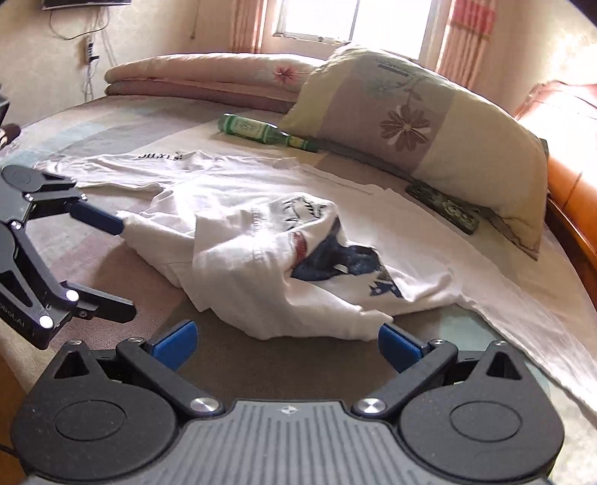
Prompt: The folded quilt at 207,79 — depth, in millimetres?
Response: Somewhere near 892mm.

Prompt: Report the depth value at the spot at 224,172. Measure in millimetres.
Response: Close to 465mm.

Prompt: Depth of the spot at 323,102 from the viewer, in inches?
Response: Estimated at 23.4in.

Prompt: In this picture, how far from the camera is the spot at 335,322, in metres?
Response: Depth: 0.206m.

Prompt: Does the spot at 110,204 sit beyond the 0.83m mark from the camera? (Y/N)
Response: N.

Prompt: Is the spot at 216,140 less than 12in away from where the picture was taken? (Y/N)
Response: N.

